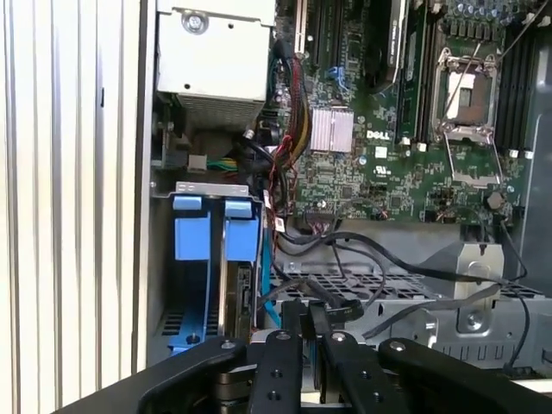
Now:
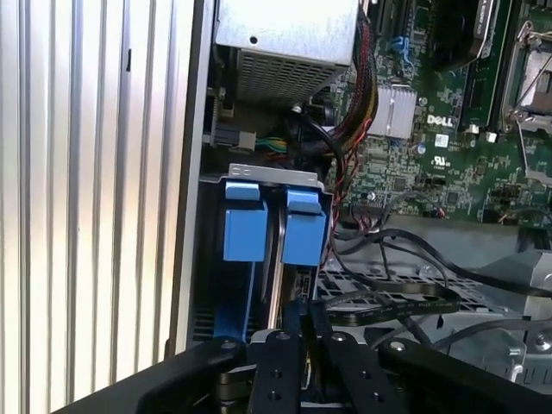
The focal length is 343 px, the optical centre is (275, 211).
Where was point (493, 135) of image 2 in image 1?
[423, 145]
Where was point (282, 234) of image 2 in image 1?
[224, 236]
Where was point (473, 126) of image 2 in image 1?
[404, 138]
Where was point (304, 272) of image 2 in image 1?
[245, 267]
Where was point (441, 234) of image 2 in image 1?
[391, 234]
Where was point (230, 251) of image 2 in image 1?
[181, 252]
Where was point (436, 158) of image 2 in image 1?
[378, 167]
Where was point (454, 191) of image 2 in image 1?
[397, 195]
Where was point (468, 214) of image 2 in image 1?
[411, 215]
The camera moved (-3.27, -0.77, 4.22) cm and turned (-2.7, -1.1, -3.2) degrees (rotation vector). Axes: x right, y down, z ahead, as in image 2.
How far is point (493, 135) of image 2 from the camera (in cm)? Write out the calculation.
Match in image 1: (423, 145)
Lens distortion: small
With the camera's turn undone = (423, 145) rotated by (2.7, 1.1, 3.2) degrees = (436, 136)
Shift in x = 436 - 493 = -57 px
Pixels from centre = 436 - 275 = 161 px
Depth = (focal length * move right - pixels from centre * move ahead) / shift = (343 * (-3.27) - 161 * 4.22) / (-57) = (-1121.61 - 679.42) / (-57) = -1801.03 / (-57) = 31.6 cm
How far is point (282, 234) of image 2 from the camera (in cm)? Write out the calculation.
Match in image 1: (224, 236)
Lens distortion: small
With the camera's turn undone = (224, 236) rotated by (2.7, 1.1, 3.2) degrees = (230, 217)
Shift in x = 230 - 282 = -52 px
Pixels from centre = 230 - 275 = -45 px
Depth = (focal length * move right - pixels from centre * move ahead) / shift = (343 * (-3.27) - (-45) * 4.22) / (-52) = (-1121.61 - (-189.9)) / (-52) = -931.71 / (-52) = 17.9 cm
